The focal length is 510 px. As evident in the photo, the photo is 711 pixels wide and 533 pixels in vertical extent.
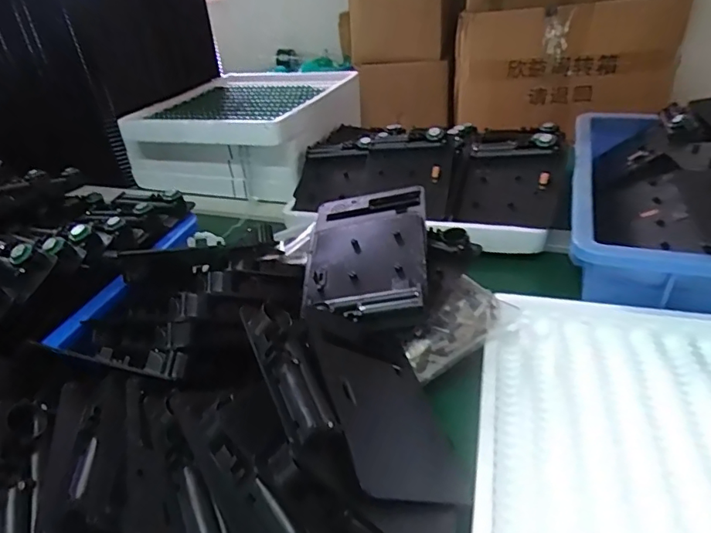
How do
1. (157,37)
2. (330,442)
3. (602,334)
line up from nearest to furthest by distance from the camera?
1. (330,442)
2. (602,334)
3. (157,37)

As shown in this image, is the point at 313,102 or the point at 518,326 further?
the point at 313,102

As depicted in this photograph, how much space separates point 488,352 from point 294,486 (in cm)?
22.1

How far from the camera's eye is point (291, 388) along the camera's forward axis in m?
0.290

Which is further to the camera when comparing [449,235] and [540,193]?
[540,193]

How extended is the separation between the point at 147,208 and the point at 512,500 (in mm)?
445

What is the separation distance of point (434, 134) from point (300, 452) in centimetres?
49.2

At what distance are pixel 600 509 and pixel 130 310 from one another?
1.209 ft

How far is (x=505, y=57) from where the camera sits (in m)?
1.702

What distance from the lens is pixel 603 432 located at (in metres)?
0.379

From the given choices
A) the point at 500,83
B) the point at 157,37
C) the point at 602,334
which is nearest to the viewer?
the point at 602,334

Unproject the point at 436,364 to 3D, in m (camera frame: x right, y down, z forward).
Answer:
(0.065, 0.080, 0.421)

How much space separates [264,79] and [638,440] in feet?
2.889

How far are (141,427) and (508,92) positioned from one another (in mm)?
1716

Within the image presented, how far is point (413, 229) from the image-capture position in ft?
1.572

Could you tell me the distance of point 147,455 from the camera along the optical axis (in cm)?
27.6

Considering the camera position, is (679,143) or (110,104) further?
(110,104)

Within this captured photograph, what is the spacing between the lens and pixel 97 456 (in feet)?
0.936

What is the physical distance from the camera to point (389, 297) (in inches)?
16.42

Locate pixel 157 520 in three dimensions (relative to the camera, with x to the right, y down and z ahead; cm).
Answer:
(-10.2, 13.0, 25.3)

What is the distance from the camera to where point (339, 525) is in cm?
26.7

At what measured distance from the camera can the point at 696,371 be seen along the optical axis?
42.7 centimetres

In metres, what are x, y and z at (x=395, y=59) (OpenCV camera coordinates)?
(0.159, -0.853, 2.114)
